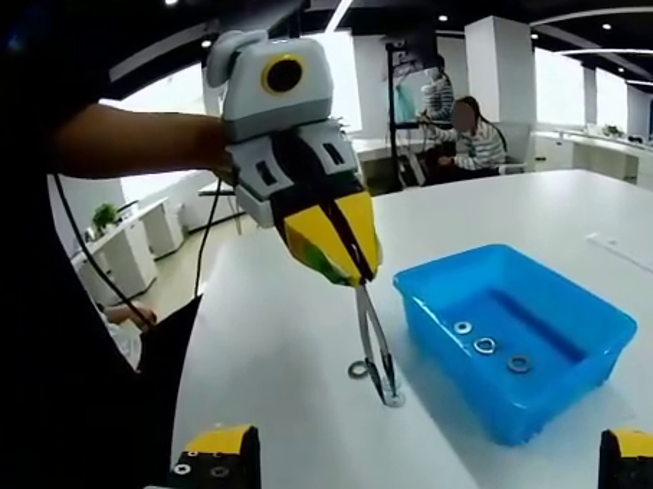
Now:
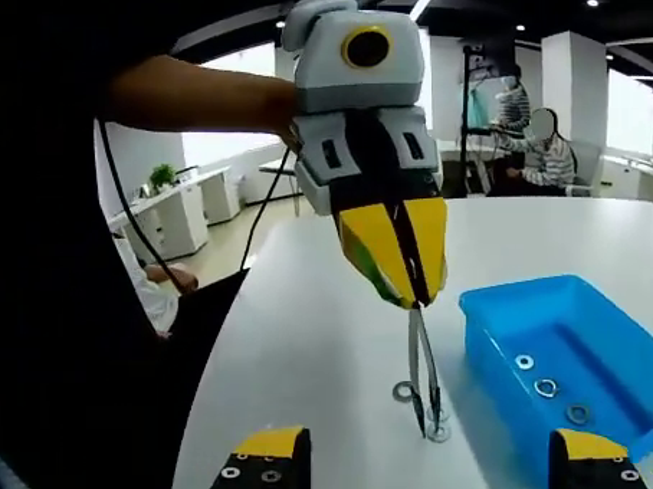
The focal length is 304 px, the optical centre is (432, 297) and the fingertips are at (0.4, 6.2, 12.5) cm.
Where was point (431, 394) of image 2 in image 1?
[385, 363]
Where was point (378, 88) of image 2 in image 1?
[297, 108]
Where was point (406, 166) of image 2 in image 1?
[330, 171]
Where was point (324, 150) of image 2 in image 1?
[259, 170]
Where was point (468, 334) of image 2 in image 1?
[406, 310]
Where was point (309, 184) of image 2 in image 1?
[252, 202]
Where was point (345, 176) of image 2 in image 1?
[281, 189]
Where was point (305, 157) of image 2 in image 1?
[243, 180]
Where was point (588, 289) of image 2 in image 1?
[514, 254]
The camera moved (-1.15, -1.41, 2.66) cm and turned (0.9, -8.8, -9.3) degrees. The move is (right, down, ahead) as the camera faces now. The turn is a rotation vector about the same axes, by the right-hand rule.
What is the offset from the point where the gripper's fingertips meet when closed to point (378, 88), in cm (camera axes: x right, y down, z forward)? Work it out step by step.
Same point in image 1: (297, 108)
Lens distortion: too large to triangulate
Depth by eye ≈ 14.2 cm
Right of the camera ≈ -3.1 cm
Down from the camera ≈ -11.9 cm
From the fingertips = (right, down, depth) - fingertips = (-3.1, -11.9, 14.2) - (0.4, 6.2, 12.5) = (-3.5, -18.1, 1.7) cm
Would closing now pinch that exact spot? no
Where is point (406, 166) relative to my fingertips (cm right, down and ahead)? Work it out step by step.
Same point in image 1: (330, 171)
Lens distortion: too large to triangulate
Depth by eye ≈ 14.5 cm
Right of the camera ≈ -1.4 cm
Down from the camera ≈ -6.7 cm
From the fingertips = (right, down, depth) - fingertips = (-1.4, -6.7, 14.5) - (0.4, 6.2, 12.5) = (-1.8, -12.9, 2.0) cm
Would closing now pinch that exact spot? no
